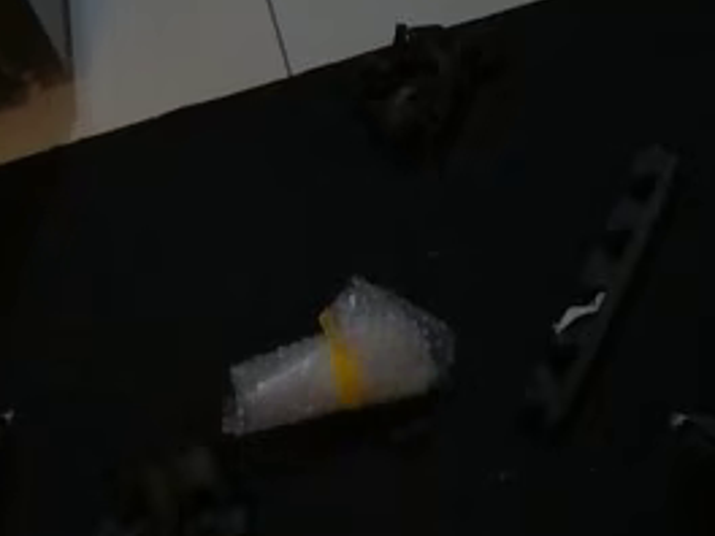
Along the viewing direction, how far away is the spot at (640, 69)? Answer: 28.5 in.
Estimate how far from the lens the spot at (17, 291) is. Answer: 28.2 in.
Which of these is closer to the viewer: the spot at (413, 217) or the spot at (320, 350)? Answer: The spot at (320, 350).
